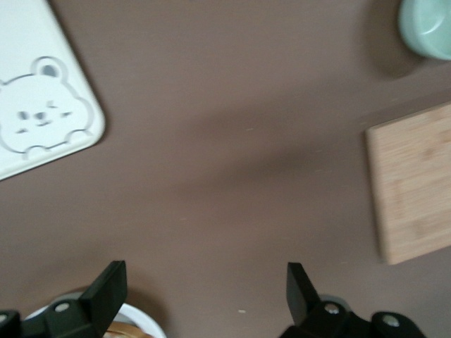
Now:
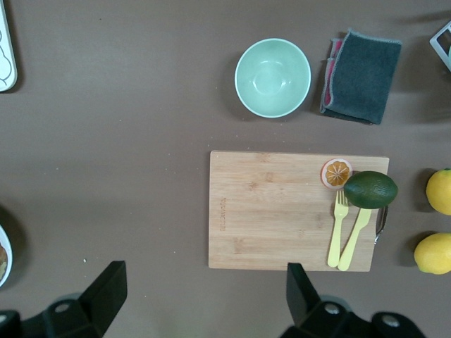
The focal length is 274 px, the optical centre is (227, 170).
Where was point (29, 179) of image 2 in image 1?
[151, 242]
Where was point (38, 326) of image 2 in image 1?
on the gripper
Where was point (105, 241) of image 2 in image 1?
[261, 280]
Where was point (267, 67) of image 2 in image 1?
out of view
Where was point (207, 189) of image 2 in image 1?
[370, 177]
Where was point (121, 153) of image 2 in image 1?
[259, 170]
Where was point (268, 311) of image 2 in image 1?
out of view
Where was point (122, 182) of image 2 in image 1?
[268, 205]
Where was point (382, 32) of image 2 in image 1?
out of view
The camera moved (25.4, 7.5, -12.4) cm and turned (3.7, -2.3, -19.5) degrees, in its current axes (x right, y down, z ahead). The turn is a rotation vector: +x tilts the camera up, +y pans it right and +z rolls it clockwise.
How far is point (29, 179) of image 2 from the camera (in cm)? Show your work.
In image 1: (151, 242)
Lens distortion: small
Without the rotation = (151, 242) rotated by (-3.7, 2.3, 19.5) degrees = (139, 232)
Parallax in x = 139 - 29 = 110 px
Pixels from centre = 139 - 227 = -88 px
Depth = (focal length * move right - pixels from centre * move ahead) / parallax = (274 * 25.4 - (-88) * (-12.4)) / 110 = (6959.6 - 1091.2) / 110 = 5868.4 / 110 = 53.3 cm
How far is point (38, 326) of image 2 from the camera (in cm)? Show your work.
In image 1: it moves with the camera, so can't triangulate
Depth ~ 9.9 cm
